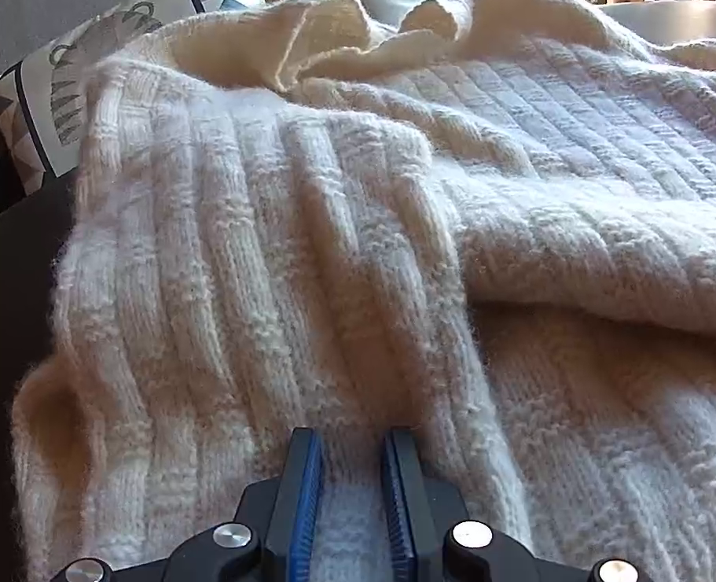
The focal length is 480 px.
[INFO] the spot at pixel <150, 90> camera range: 208 mm.
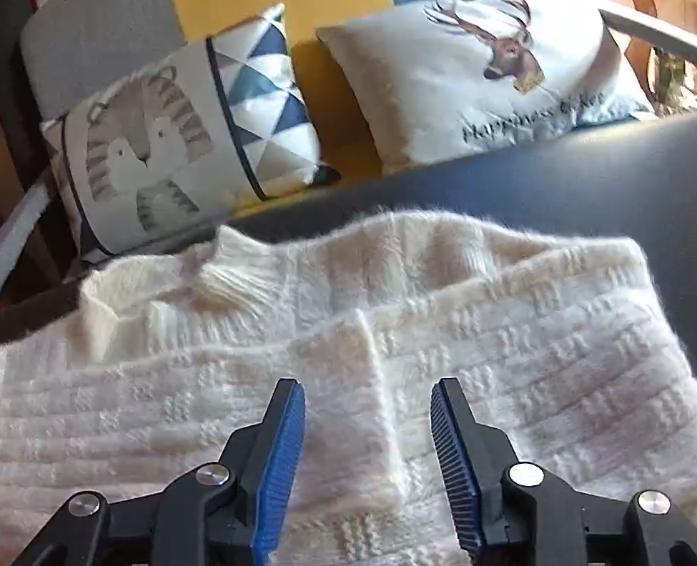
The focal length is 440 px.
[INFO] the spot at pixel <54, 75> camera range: 682 mm.
